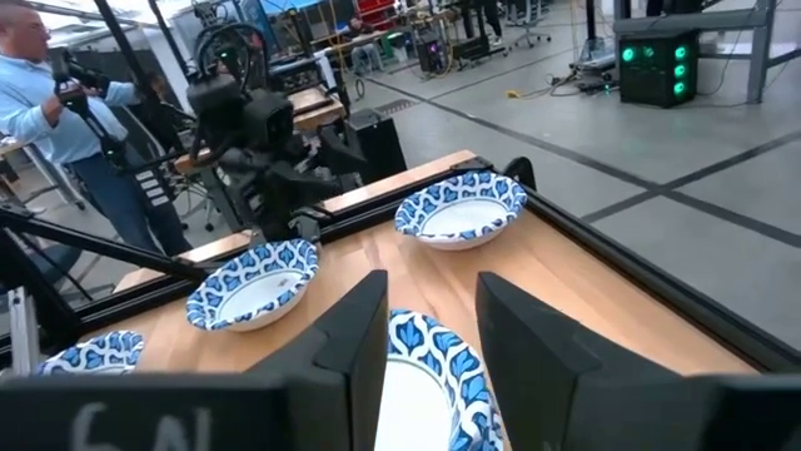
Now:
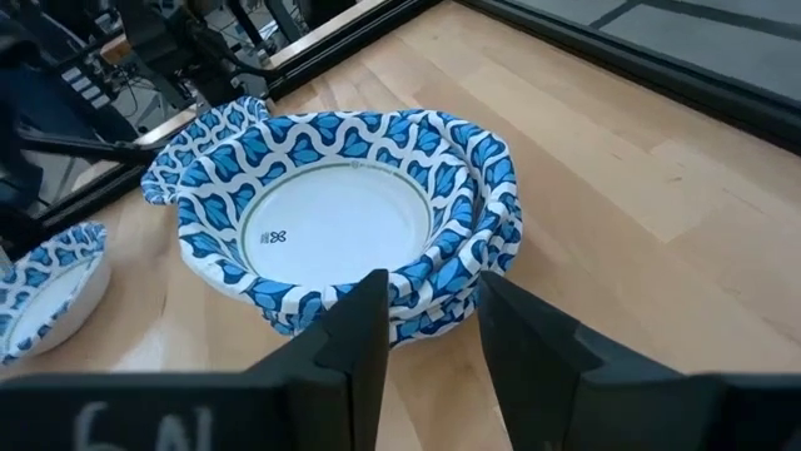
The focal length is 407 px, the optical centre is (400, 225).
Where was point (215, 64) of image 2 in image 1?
[279, 207]
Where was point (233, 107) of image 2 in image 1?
[286, 245]
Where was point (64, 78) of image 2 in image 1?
[137, 177]
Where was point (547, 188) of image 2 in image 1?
hidden
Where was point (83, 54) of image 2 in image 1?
[159, 161]
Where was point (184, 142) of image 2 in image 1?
[234, 268]
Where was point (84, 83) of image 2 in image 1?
[152, 183]
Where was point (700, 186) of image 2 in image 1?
hidden
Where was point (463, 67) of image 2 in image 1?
[500, 250]
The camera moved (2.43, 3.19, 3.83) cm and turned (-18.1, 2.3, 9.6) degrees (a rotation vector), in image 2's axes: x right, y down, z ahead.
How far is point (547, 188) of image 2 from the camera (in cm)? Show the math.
Match in image 1: hidden, so can't triangulate
Estimated depth ≈ 30.7 cm
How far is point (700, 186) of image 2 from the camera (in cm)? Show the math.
Match in image 1: hidden, so can't triangulate
Estimated depth ≈ 25.9 cm
